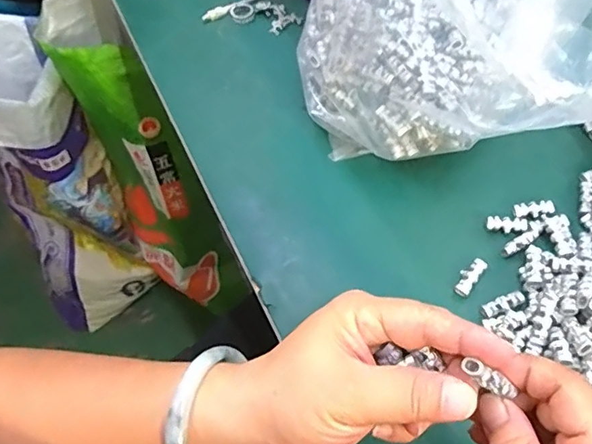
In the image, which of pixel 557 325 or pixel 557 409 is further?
pixel 557 325

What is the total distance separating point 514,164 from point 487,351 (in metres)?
0.251

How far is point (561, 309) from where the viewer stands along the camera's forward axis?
1.060ft

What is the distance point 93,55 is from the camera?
0.665m

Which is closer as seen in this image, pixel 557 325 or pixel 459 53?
pixel 557 325

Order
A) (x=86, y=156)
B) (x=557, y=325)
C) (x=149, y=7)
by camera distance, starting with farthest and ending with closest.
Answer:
(x=86, y=156), (x=149, y=7), (x=557, y=325)

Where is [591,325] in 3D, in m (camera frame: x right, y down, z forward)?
(0.187, 0.065, 0.313)

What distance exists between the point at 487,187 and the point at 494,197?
1.1 centimetres

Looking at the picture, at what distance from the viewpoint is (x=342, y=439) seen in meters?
0.225

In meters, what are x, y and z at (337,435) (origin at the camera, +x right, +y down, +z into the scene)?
(0.018, 0.091, 0.223)

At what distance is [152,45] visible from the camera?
542mm

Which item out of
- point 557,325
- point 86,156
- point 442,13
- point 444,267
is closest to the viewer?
point 557,325

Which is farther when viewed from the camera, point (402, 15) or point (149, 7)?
point (149, 7)

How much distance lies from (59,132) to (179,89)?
0.351 metres

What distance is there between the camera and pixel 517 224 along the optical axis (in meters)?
0.379

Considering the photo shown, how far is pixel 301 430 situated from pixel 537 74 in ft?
1.001

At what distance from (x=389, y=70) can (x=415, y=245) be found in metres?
0.137

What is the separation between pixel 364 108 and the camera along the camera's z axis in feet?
1.329

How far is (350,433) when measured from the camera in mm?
224

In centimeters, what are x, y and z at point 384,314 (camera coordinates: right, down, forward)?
(4.0, 4.2, 23.5)

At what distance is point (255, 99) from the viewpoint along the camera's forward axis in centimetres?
48.9

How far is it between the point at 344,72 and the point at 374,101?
3.7 centimetres

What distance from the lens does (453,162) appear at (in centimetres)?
42.7
